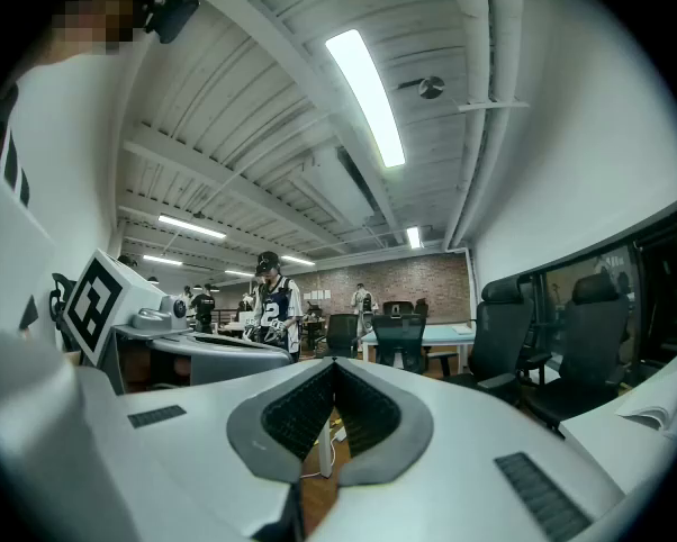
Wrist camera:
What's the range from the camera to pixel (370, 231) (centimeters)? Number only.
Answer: 328.2
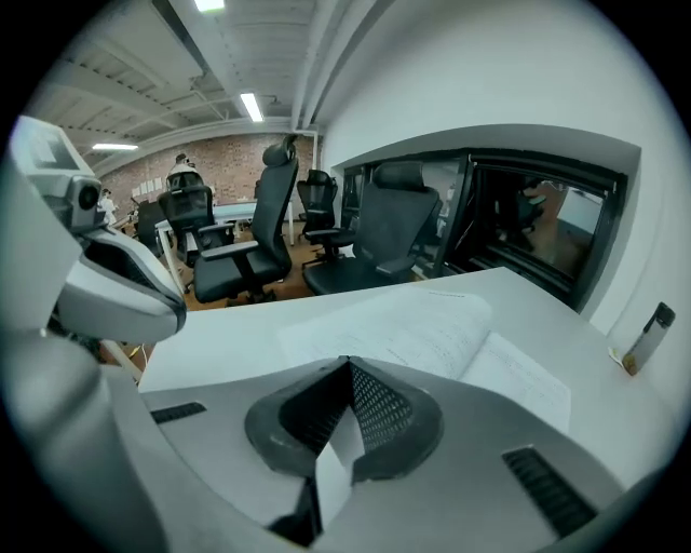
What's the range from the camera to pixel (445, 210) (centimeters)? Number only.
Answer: 109.6
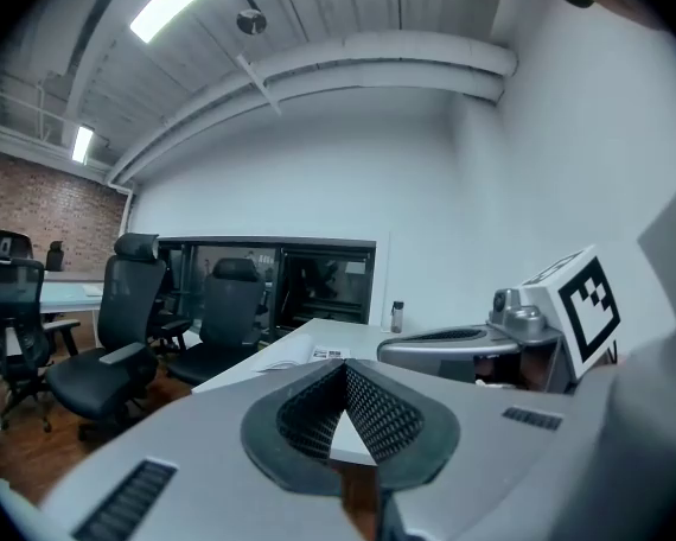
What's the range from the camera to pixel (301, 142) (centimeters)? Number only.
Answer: 145.6
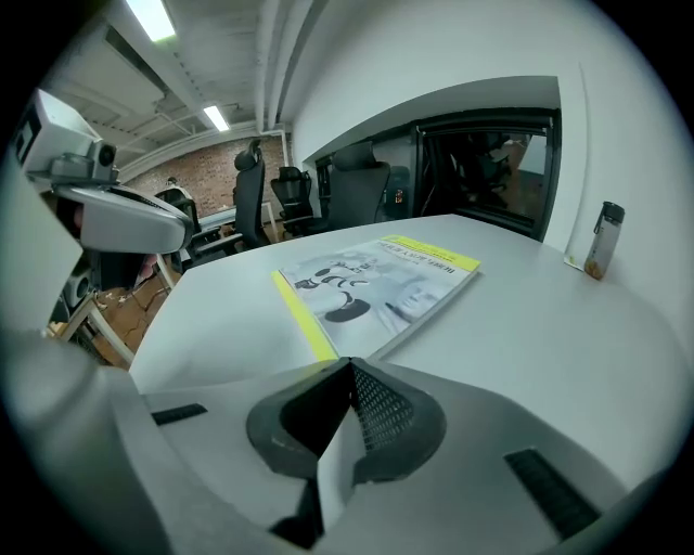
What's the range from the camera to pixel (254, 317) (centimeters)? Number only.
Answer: 17.0
